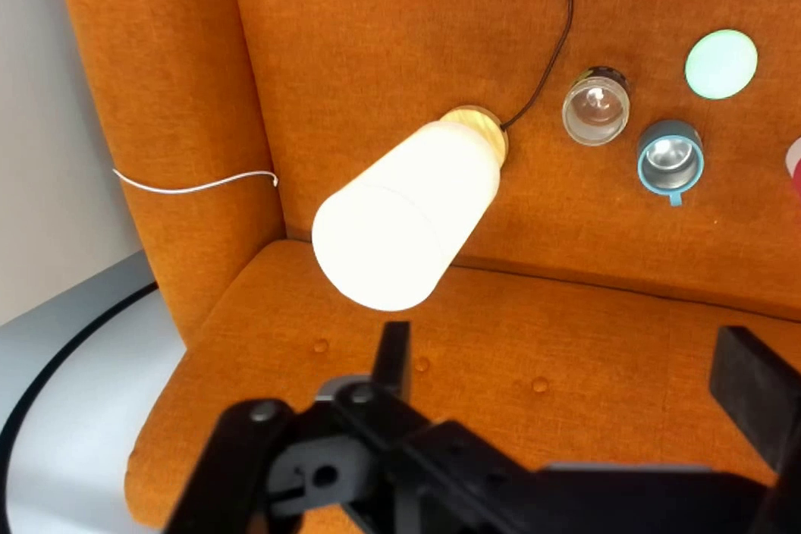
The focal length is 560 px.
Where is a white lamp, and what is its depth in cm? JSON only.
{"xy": [394, 224], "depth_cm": 56.4}
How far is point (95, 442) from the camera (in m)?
1.10
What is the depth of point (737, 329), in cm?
14.8
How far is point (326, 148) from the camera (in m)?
1.00
